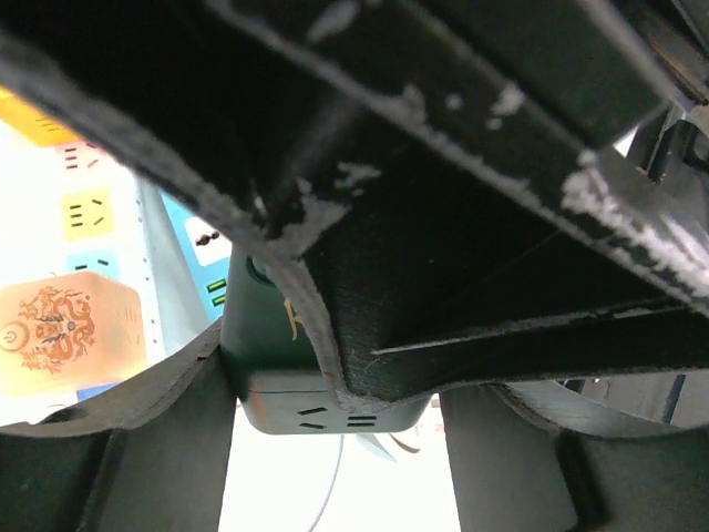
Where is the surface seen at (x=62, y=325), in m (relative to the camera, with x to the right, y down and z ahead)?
(-0.146, 0.030, 0.235)

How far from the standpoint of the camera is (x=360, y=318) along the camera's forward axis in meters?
0.073

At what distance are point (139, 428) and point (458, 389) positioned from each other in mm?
75

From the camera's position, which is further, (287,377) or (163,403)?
(287,377)

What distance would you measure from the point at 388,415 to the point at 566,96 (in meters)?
0.112

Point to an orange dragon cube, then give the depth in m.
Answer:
(69, 331), 0.234 m

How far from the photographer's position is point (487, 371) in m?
0.084

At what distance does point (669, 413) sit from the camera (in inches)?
12.50

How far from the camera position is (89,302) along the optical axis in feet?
0.782

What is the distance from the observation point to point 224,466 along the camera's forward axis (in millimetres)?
110

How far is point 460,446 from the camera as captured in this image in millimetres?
113

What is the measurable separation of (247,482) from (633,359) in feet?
0.943

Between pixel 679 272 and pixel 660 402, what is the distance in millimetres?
337

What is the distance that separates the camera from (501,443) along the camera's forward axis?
3.28 inches

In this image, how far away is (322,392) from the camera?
11.6cm

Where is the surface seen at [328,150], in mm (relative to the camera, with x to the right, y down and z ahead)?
(-2, -10, 40)

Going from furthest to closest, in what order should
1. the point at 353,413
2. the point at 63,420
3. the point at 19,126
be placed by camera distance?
the point at 19,126 > the point at 353,413 > the point at 63,420

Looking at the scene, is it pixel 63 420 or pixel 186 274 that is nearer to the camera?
pixel 63 420
